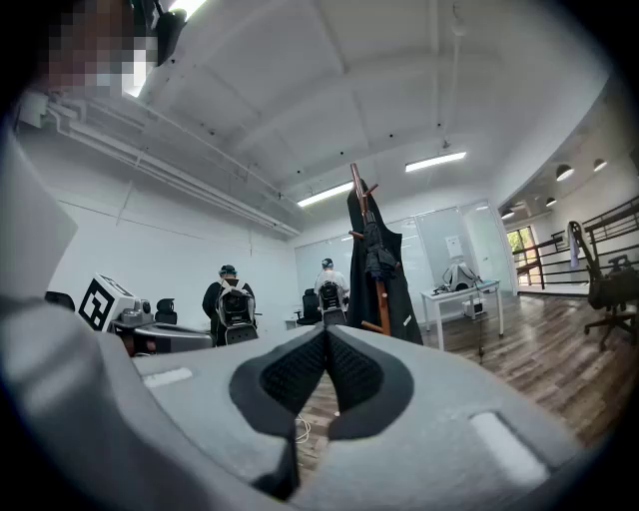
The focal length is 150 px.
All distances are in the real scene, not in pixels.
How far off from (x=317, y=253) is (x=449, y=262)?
348.0cm

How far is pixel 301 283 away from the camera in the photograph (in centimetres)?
448.5

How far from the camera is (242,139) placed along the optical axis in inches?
90.54

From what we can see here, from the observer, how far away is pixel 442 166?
305.8 centimetres

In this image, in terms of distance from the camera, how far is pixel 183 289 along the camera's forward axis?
1.886 metres

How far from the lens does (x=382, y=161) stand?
10.225 feet

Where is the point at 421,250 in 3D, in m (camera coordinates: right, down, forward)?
(2.432, -0.056, 3.251)

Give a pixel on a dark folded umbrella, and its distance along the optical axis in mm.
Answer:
(377, 252), 546 mm

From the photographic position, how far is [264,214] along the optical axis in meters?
3.196

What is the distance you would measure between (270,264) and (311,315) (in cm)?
169.5

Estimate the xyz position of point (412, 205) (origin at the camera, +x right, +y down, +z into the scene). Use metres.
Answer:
(2.394, -1.233, 3.493)

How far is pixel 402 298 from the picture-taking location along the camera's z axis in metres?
0.578

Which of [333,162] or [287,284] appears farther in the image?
[287,284]

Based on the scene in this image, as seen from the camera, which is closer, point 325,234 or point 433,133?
point 433,133

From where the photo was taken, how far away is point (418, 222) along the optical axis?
3.384m

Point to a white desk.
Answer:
[460, 294]

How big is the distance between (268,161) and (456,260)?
4.928m

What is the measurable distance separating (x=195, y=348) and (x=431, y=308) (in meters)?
3.898

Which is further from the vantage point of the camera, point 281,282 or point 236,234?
point 281,282
